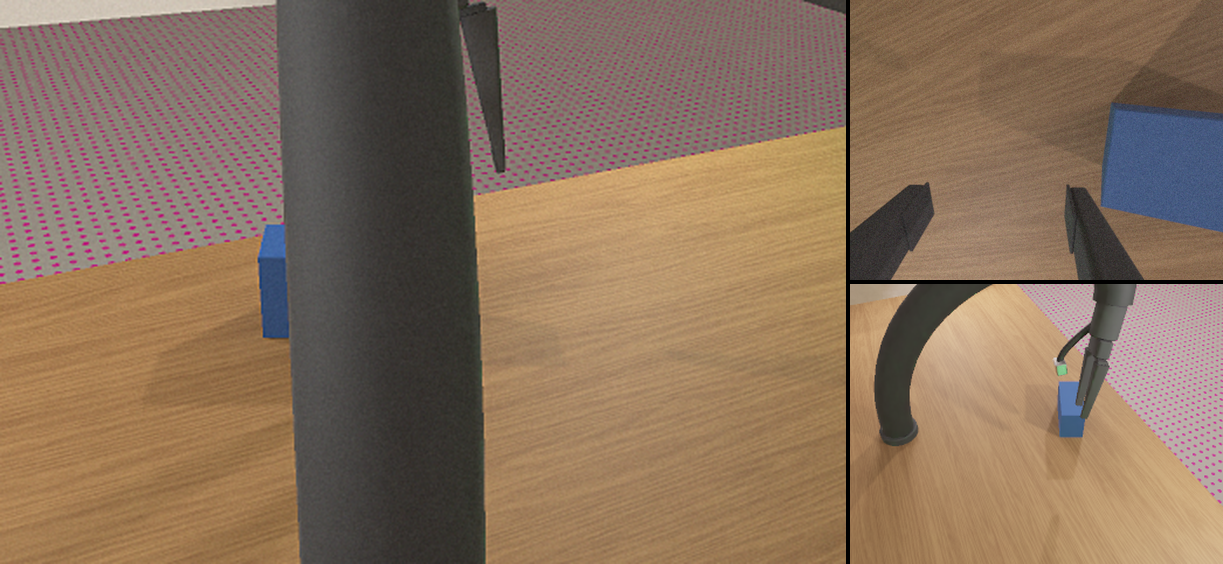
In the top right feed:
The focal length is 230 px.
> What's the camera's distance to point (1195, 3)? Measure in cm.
16.6
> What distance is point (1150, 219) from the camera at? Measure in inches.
8.1
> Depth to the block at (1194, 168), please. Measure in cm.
11.8
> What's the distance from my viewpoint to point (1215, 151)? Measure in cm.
11.4
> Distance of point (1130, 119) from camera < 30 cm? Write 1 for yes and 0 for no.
1
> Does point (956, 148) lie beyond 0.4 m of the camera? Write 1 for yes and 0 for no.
0
